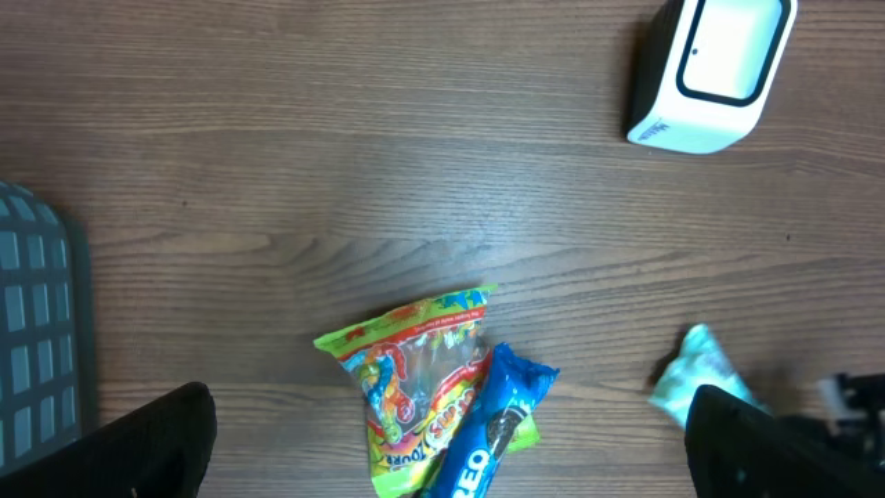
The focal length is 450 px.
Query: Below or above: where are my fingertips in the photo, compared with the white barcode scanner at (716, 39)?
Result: below
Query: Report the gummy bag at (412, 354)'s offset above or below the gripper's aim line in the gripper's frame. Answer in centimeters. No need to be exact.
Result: 14 cm down
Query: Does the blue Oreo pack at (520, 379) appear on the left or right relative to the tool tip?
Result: right
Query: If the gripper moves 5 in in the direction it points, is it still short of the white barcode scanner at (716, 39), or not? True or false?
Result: true
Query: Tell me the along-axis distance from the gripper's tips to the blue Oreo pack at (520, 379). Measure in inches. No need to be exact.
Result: 8 in
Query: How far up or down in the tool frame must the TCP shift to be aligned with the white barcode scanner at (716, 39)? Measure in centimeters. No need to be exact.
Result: 7 cm up
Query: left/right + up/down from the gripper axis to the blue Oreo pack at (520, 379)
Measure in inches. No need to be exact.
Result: 2 in right and 7 in down
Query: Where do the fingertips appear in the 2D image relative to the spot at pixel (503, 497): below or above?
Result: above
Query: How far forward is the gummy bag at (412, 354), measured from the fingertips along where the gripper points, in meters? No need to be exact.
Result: 0.19 m
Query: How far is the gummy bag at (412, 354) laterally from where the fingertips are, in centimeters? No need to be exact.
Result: 2 cm left
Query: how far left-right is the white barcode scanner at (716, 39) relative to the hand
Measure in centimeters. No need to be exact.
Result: 21 cm right
